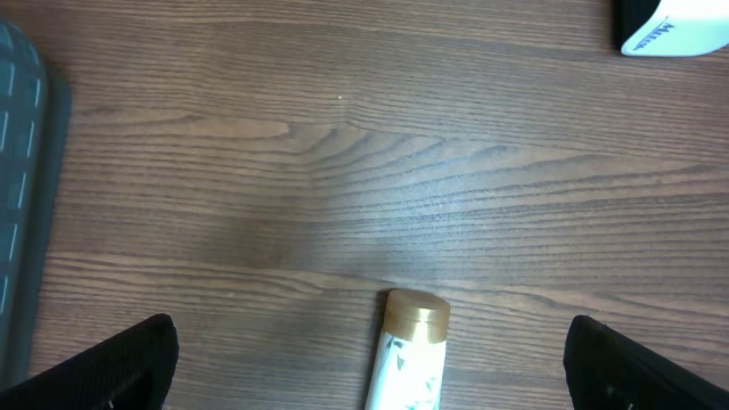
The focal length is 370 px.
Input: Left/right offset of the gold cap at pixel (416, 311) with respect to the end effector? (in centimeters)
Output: right by 3.6 cm
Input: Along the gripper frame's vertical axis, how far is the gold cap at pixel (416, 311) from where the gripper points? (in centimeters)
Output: down by 10.9 cm
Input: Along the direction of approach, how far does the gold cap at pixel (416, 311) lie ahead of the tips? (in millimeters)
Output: ~130 mm
